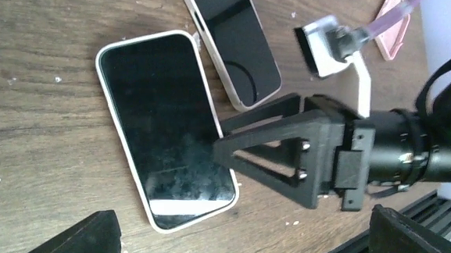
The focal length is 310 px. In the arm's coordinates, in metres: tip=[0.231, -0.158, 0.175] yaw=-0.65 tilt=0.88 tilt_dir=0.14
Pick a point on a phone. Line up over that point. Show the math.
Phone: at (151, 74)
Spot straight below the gripper: (96, 190)
Error right in the image ≈ 0.032 m
Error up in the image ≈ 0.090 m
Image right, in the arm's axes = (cos(yaw), sin(yaw)) = (cos(-0.65), sin(-0.65)) = (0.796, -0.605)
Image up, in the arm's axes = (-sin(yaw), cos(yaw)) = (0.605, 0.796)
Move = error right × image right + error up × image up = 0.032 × (0.796, -0.605) + 0.090 × (0.605, 0.796) = (0.080, 0.052) m
Target = tip + move = (0.231, -0.158) + (0.080, 0.052) = (0.311, -0.106) m
Length of the move = √(0.080² + 0.052²) = 0.095 m
Already lined up (within 0.02 m)? 0.095 ≥ 0.02, so no
